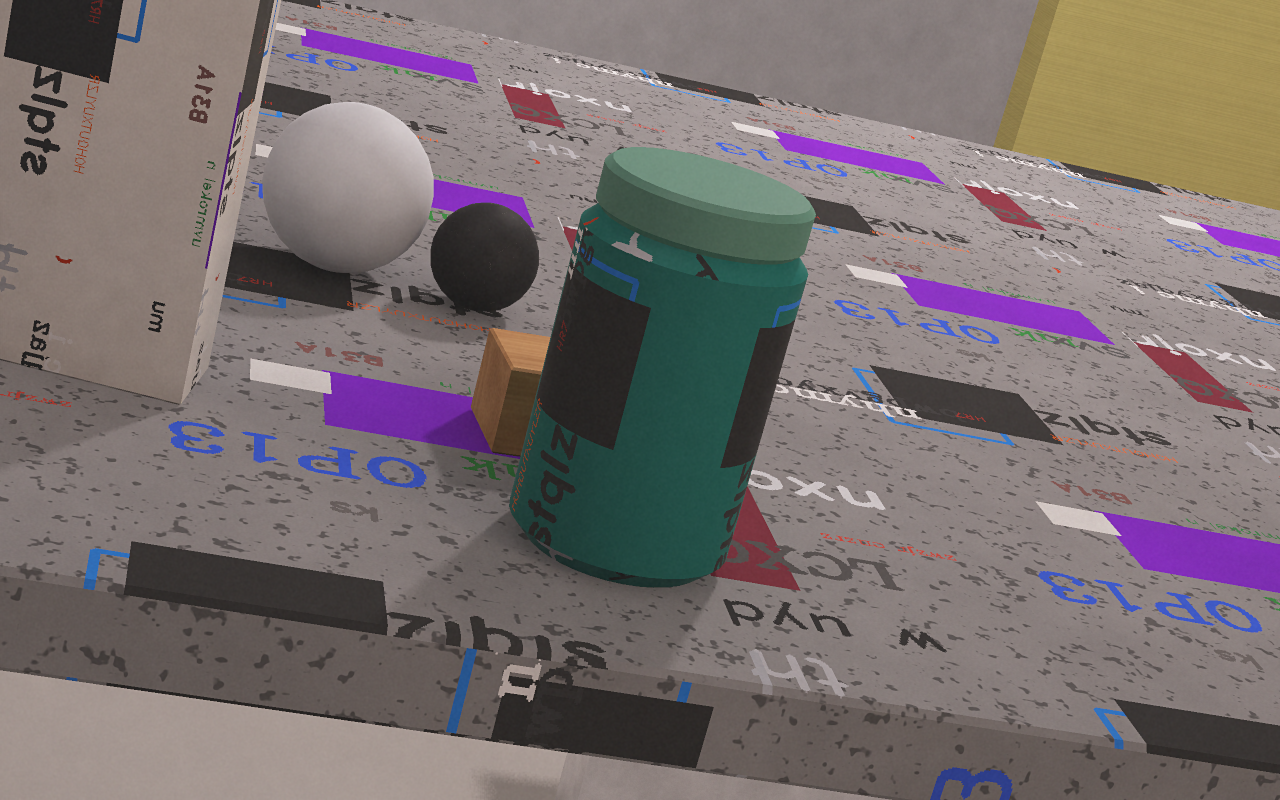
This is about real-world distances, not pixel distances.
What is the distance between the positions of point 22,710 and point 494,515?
53.85 inches

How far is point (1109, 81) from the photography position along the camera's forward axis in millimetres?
2483

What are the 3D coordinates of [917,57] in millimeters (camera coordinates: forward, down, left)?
(3963, -620, -502)

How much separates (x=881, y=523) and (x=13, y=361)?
0.961 feet

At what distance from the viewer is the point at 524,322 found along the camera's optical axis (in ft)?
2.841

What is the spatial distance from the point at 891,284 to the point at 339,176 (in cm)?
34.3

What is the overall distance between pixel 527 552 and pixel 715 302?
9.9 centimetres

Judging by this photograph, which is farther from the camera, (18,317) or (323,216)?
(323,216)

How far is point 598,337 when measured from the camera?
2.055 ft

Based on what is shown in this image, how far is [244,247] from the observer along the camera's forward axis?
2.841ft

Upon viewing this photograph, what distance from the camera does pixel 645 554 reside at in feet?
2.101

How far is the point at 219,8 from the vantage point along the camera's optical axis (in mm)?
653

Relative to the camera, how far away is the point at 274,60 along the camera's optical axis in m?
1.196

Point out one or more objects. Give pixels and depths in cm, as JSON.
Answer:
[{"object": "ball", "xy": [348, 187], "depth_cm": 82.6}]

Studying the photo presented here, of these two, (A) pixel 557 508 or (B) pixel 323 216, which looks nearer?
(A) pixel 557 508

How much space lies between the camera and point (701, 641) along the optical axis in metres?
0.625

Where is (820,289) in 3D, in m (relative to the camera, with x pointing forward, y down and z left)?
(1.029, -0.052, -0.085)

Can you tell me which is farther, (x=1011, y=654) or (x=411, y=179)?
(x=411, y=179)
